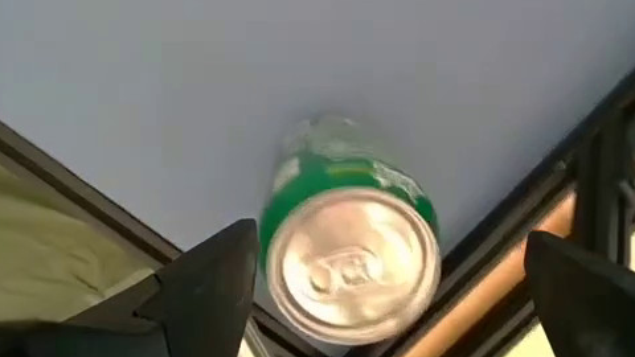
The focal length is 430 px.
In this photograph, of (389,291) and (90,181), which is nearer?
(389,291)

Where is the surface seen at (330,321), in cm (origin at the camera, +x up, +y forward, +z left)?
(-4.4, 13.2, -0.4)

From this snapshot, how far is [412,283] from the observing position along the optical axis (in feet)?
0.433

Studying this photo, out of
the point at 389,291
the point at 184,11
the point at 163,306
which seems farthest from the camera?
the point at 184,11

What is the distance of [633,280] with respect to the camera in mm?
72

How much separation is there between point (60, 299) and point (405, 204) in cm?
19.3

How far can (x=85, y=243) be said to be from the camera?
22.2 cm

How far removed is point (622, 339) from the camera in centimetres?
6.8

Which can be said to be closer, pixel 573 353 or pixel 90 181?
pixel 573 353

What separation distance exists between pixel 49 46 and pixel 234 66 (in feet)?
0.273

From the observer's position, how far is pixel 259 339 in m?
0.230

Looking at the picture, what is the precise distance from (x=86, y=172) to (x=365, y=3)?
157mm

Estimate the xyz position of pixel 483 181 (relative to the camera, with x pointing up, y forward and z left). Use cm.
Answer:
(-0.2, 22.1, -8.8)

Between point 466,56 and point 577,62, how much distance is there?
6.0 centimetres

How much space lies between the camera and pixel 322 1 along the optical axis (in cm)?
20.3

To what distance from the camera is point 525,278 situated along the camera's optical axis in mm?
218

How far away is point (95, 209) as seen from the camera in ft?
0.719

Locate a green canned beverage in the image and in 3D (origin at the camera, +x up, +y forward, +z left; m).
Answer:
(349, 259), at (-0.025, 0.131, -0.010)
